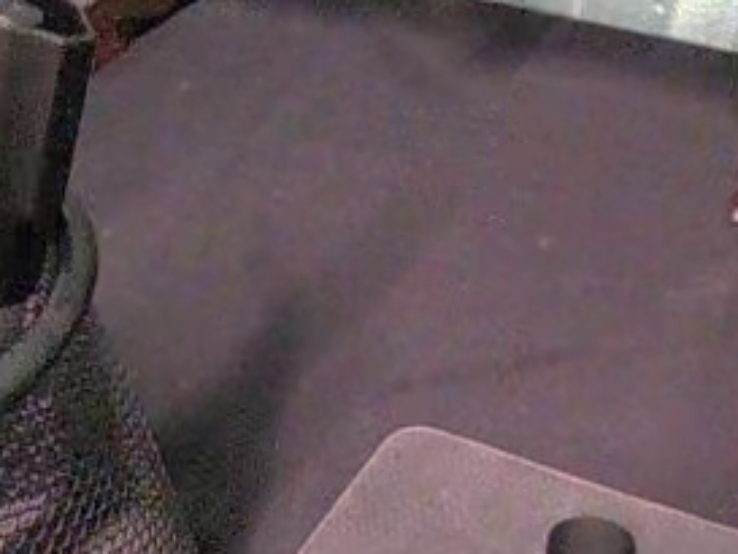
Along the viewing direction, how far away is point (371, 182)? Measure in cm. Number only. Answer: 34.7
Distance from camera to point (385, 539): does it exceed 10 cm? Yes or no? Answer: Yes.
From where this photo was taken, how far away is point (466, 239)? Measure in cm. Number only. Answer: 32.0
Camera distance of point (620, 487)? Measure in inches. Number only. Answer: 9.5
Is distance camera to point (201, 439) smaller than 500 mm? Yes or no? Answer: Yes.
